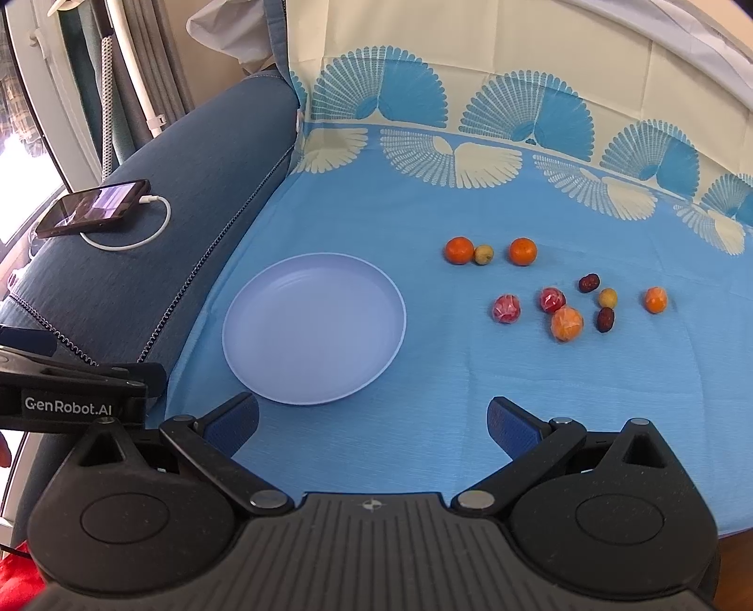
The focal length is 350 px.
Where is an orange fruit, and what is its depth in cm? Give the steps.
Location: (459, 251)
Endpoints: (444, 250), (474, 250)
Span in the image = 474 − 444 = 30 px
True span ≈ 3.9 cm
Distance = focal length × true span ÷ span in the image = 350 × 3.9 ÷ 30 = 45.5 cm
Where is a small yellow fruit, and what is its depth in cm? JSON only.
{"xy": [607, 298], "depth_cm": 37.8}
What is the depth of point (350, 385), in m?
0.34
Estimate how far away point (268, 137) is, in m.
0.53
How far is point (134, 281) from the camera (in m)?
0.31
